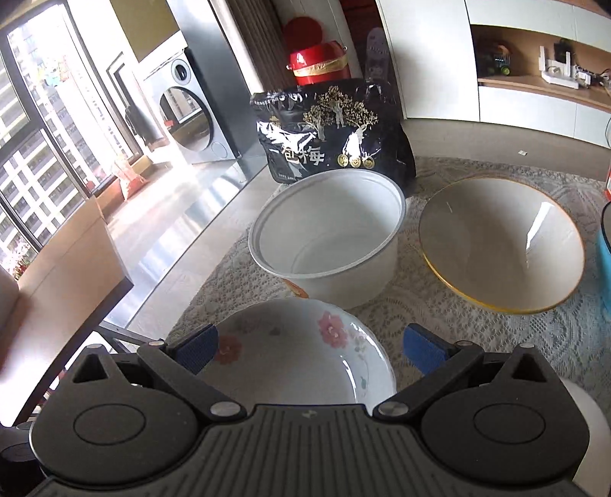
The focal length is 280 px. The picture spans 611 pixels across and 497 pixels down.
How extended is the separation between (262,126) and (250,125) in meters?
1.261

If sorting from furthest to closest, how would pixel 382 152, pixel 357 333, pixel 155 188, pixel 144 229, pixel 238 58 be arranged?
pixel 155 188 → pixel 144 229 → pixel 238 58 → pixel 382 152 → pixel 357 333

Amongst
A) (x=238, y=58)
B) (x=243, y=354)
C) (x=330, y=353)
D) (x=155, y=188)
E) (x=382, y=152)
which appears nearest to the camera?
(x=330, y=353)

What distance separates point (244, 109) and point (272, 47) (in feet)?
1.279

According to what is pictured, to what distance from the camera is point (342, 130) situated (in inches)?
13.17

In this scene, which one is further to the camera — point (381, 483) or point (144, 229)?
point (144, 229)

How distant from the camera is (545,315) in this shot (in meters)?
0.191

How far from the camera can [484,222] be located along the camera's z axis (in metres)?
0.242

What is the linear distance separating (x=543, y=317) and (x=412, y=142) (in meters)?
1.265

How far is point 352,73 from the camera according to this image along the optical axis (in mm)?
1291

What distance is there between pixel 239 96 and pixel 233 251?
1306 mm

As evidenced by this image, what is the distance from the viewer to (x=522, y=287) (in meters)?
0.208

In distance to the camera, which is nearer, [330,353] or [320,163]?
[330,353]

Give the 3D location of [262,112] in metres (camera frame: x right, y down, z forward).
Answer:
(-0.070, -0.218, 0.384)

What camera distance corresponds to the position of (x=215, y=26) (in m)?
0.989

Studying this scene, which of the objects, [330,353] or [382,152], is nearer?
[330,353]

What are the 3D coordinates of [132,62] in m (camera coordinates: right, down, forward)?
(-1.338, -1.474, 1.448)

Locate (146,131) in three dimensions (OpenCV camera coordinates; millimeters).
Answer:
(-1455, -1131, 2058)

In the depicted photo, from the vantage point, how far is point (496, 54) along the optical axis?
3.148 feet

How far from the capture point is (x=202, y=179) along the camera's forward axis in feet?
5.734

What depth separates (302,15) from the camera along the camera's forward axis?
1.047 meters

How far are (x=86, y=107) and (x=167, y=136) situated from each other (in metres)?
1.130

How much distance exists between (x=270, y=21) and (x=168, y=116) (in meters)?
1.058
